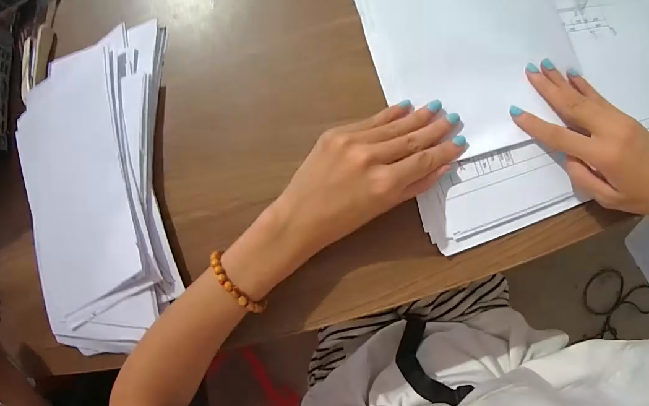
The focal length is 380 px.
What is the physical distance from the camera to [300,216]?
0.244 m

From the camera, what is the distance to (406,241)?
0.891 ft

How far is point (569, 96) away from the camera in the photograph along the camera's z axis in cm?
23.7

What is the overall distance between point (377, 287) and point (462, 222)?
7.9 centimetres

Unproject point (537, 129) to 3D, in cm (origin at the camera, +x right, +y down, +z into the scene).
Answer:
(15.4, -5.5, 24.6)

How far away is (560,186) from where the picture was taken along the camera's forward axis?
9.92 inches

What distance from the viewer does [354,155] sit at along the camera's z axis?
223 millimetres

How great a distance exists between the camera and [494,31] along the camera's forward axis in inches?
10.05

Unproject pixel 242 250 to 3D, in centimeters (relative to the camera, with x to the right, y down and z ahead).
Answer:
(-5.6, 3.1, 25.3)

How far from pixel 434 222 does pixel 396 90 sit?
102 millimetres

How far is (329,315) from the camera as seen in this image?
28.3 centimetres

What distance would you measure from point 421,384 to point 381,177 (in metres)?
0.252

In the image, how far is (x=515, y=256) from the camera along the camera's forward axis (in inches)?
10.27

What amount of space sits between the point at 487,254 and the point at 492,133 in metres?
0.090

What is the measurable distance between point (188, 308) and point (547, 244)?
0.884ft

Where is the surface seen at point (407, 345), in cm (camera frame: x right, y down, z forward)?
(9.2, 16.9, 42.4)

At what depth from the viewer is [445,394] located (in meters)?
0.343
